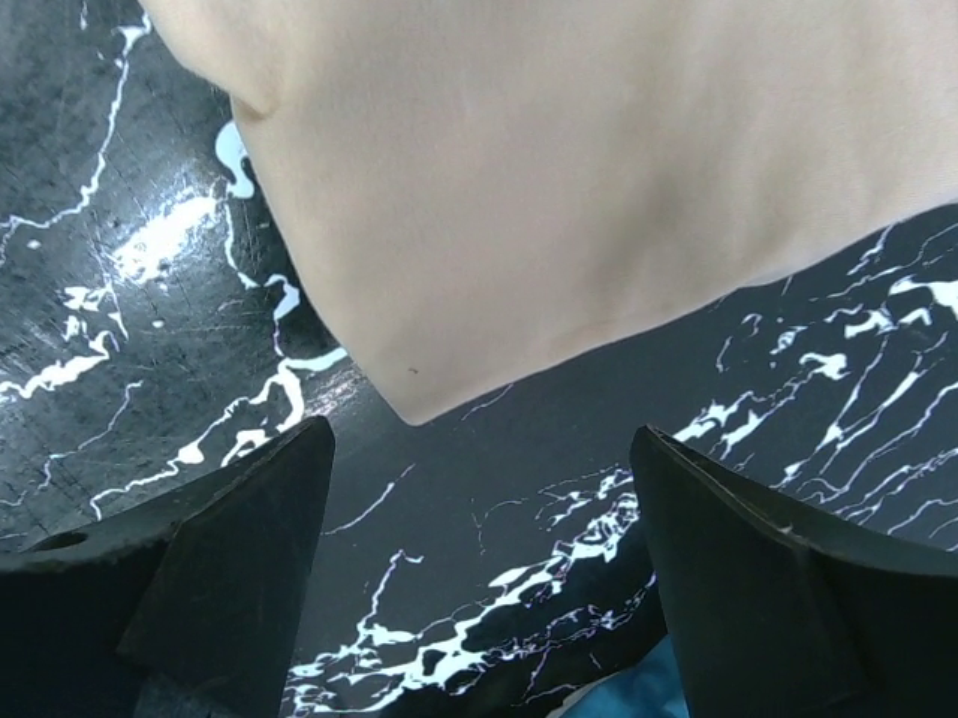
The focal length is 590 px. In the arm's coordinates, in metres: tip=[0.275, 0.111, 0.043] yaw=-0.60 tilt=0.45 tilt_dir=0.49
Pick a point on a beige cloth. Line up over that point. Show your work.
Beige cloth: pixel (511, 186)
Where the gripper would land: (453, 376)
Offset right in the image ≈ 0.011 m
Offset up in the image ≈ 0.061 m
Image right, in the arm's axes = (cos(yaw), sin(yaw)) = (cos(-0.60), sin(-0.60)) = (0.825, -0.565)
Image up, in the arm's axes = (-sin(yaw), cos(yaw)) = (0.565, 0.825)
Move = offset right · image right + offset up · image up = 0.011 · (0.825, -0.565) + 0.061 · (0.565, 0.825) = (0.044, 0.044) m
Goal = tip + move = (0.275, 0.111) + (0.044, 0.044) = (0.319, 0.155) m
Length of the move = √(0.044² + 0.044²) = 0.062 m
Already lined up (within 0.02 m)? 0.062 ≥ 0.02, so no
